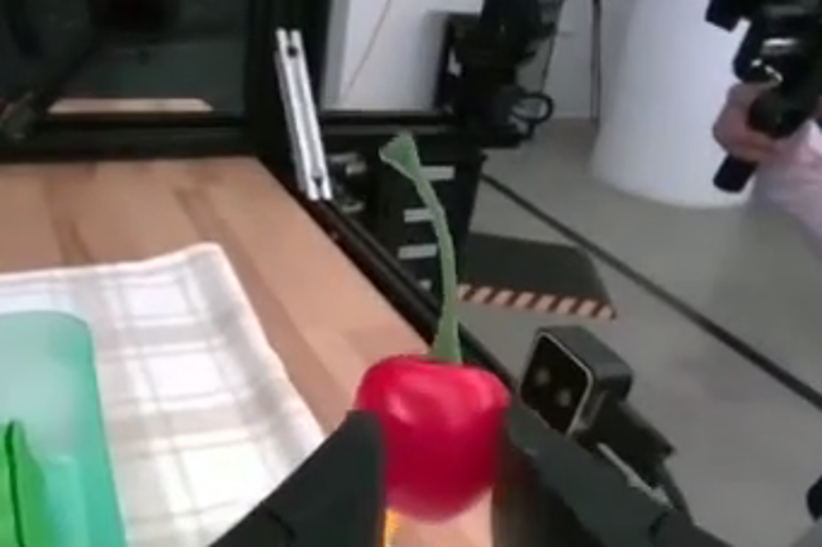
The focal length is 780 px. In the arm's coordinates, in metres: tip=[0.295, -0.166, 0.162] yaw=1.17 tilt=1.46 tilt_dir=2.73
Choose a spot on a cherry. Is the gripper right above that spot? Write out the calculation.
Cherry: pixel (432, 437)
Where the gripper would land: (440, 448)
Error right in the image ~ -0.001 m
Error up in the image ~ 0.000 m
Image right, in the arm's axes = (cos(yaw), sin(yaw)) = (cos(1.17), sin(1.17)) = (0.390, 0.921)
Image up, in the arm's axes = (-sin(yaw), cos(yaw)) = (-0.921, 0.390)
Move = error right * image right + error up * image up = -0.001 * (0.390, 0.921) + 0.000 * (-0.921, 0.390) = (0.000, -0.001) m
Target = tip + move = (0.295, -0.166) + (0.000, -0.001) = (0.295, -0.167) m
Length of the move = sqrt(0.000**2 + (-0.001)**2) = 0.001 m
Lined up (within 0.02 m)? 0.001 < 0.02, so yes
